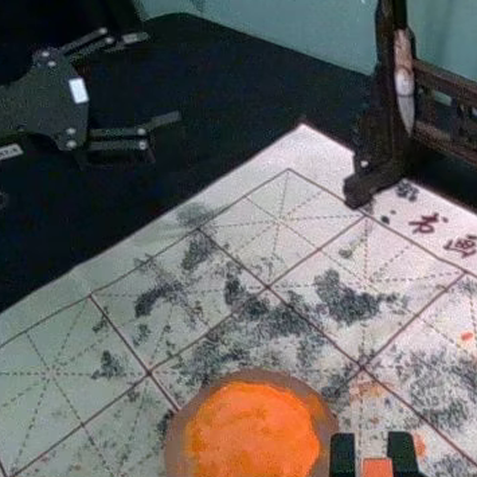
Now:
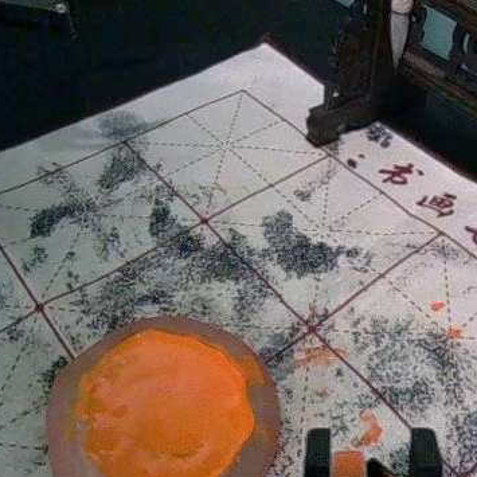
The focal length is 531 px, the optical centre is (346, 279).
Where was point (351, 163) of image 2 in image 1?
[384, 219]
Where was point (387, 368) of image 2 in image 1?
[427, 394]
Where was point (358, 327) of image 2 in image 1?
[400, 361]
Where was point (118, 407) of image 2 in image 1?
[216, 445]
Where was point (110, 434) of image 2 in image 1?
[212, 466]
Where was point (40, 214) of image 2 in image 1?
[141, 297]
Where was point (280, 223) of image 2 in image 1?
[329, 281]
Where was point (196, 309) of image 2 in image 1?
[268, 361]
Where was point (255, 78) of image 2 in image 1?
[298, 156]
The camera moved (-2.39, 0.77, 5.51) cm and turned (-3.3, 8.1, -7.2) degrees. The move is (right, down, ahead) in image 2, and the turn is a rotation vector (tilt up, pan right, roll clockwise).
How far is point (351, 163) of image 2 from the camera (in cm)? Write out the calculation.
In image 1: (384, 219)
Lens distortion: small
Corrected for the turn = (384, 219) rotated by (3.3, -8.1, 7.2) degrees = (318, 188)
Disparity in x = 318 - 351 = -33 px
Pixels from centre = 318 - 346 = -28 px
Depth = (focal length · move right - pixels from centre · move ahead) / disparity = (531 · (-2.39) - (-28) · 5.51) / (-33) = (-1269.09 - (-154.28)) / (-33) = -1114.81 / (-33) = 33.8 cm
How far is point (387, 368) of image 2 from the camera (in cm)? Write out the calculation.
In image 1: (427, 394)
Lens distortion: small
Corrected for the turn = (427, 394) rotated by (3.3, -8.1, 7.2) degrees = (338, 366)
Disparity in x = 338 - 387 = -49 px
Pixels from centre = 338 - 346 = -8 px
Depth = (focal length · move right - pixels from centre · move ahead) / disparity = (531 · (-2.39) - (-8) · 5.51) / (-49) = (-1269.09 - (-44.08)) / (-49) = -1225.01 / (-49) = 25.0 cm
